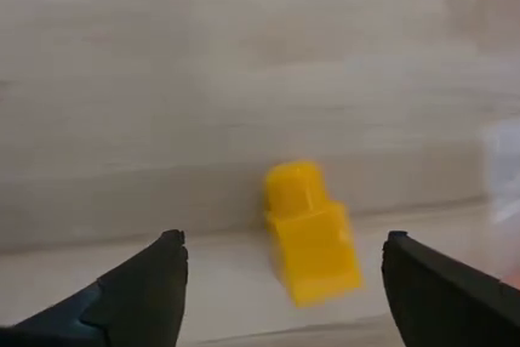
remaining fingertip advance to the small yellow block (centimetres) ... 5
the small yellow block left or right of hand ... right
